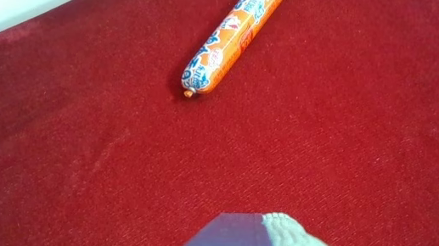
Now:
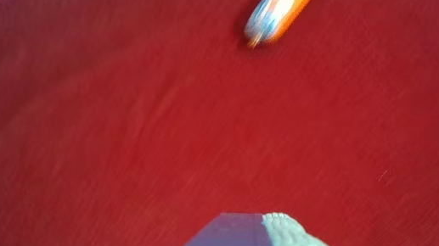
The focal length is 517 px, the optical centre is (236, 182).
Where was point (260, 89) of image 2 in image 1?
[196, 139]
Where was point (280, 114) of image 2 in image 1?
[217, 162]
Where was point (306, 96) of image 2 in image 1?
[241, 143]
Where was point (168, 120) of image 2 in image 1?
[106, 173]
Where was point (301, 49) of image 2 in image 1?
[235, 99]
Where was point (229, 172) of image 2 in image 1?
[168, 220]
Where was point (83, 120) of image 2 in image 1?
[20, 179]
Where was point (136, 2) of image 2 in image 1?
[73, 63]
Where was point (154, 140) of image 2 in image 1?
[92, 194]
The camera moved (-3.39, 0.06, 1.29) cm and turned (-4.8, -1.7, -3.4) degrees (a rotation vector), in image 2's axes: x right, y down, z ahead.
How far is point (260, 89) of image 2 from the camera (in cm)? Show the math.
In image 1: (196, 139)
Lens distortion: small
Corrected for the turn = (196, 139) rotated by (4.8, 1.7, 3.4) degrees = (215, 93)
Parallax in x = 215 − 260 = -45 px
Pixels from centre = 215 − 236 = -21 px
Depth = (focal length × move right − pixels from centre × move ahead) / parallax = (517 × (-3.39) − (-21) × 1.29) / (-45) = (-1752.63 − (-27.09)) / (-45) = -1725.54 / (-45) = 38.3 cm
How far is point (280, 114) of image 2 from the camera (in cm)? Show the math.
In image 1: (217, 162)
Lens distortion: small
Corrected for the turn = (217, 162) rotated by (4.8, 1.7, 3.4) degrees = (235, 118)
Parallax in x = 235 − 280 = -45 px
Pixels from centre = 235 − 236 = -1 px
Depth = (focal length × move right − pixels from centre × move ahead) / parallax = (517 × (-3.39) − (-1) × 1.29) / (-45) = (-1752.63 − (-1.29)) / (-45) = -1751.34 / (-45) = 38.9 cm
